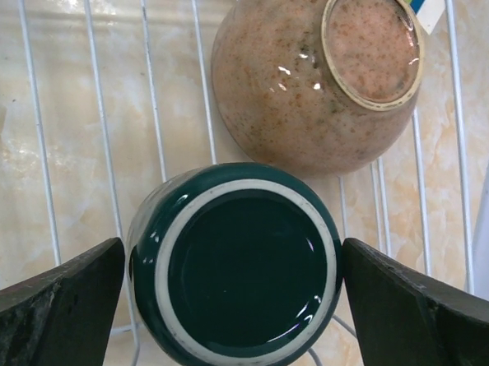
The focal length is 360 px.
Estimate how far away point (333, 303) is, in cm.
13.9
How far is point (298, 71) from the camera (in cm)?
16.8
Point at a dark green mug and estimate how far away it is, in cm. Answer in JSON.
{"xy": [234, 240], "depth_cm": 12.7}
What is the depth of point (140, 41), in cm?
22.0
